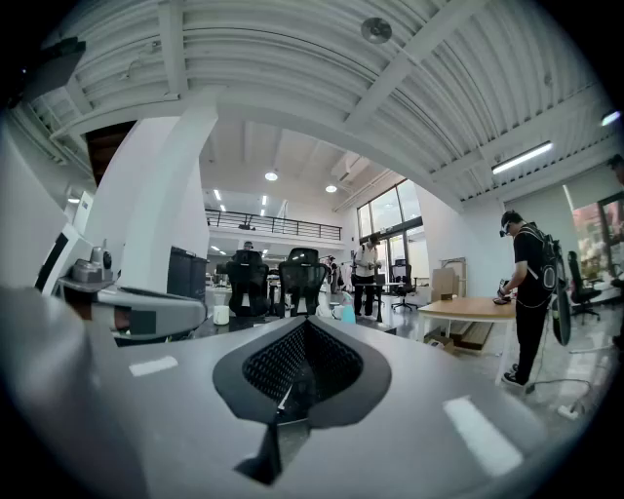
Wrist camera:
Prompt: Compute the depth of pixel [177, 235] in camera coordinates. In m, please. Tell me briefly.
Response: Approximately 1.85 metres.

Prompt: What's the straight distance from pixel [192, 319] over to pixel [357, 149] (m)? Tell me briefly.
Response: Somewhere around 2.04 metres.

Prompt: quick q: pixel [192, 319] under 0.2 metres from the cam? Yes or no?
Response: yes

Prompt: Depth estimate for pixel [379, 234], please. In m, please. Answer in a sentence.
Response: I'd say 5.69 metres.

Prompt: Looking at this photo, what's the depth of pixel [269, 145] (m)? Tell me briefly.
Response: Depth: 5.24 metres.

